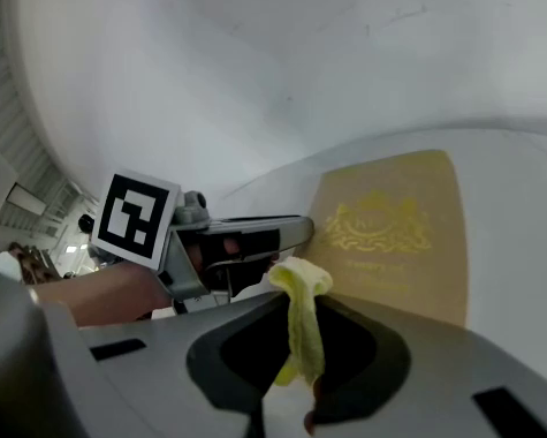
> does the spot at (375, 264) sit closer to the lens than the spot at (374, 105) does
Yep
> does the spot at (448, 231) sit closer to the lens than the spot at (424, 180) does
Yep
> does the spot at (238, 176) sit closer to the lens than the spot at (290, 284) does
Nope
> Distance of the spot at (308, 232) from the lens? Measure in m. Digits only.
0.177
> Calculate the distance from the spot at (375, 264) to the spot at (424, 180). Measure in m. Digits only.
0.090
